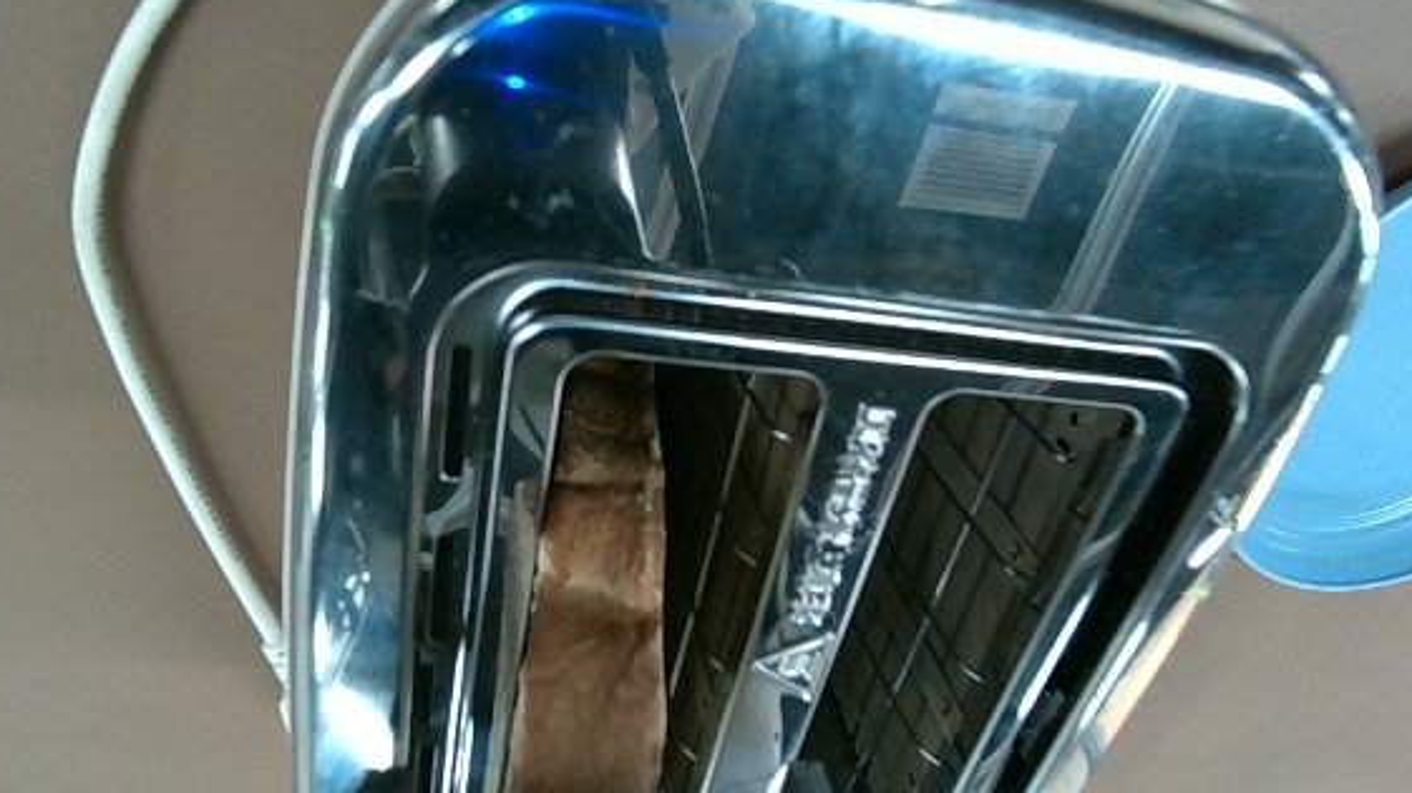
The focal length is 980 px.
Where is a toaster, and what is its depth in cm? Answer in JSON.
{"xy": [975, 230], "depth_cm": 12.0}
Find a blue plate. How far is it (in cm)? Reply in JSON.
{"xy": [1362, 512], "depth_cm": 42.0}
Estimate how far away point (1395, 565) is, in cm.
42.6
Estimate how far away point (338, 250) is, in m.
0.11
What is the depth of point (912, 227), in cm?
11.9
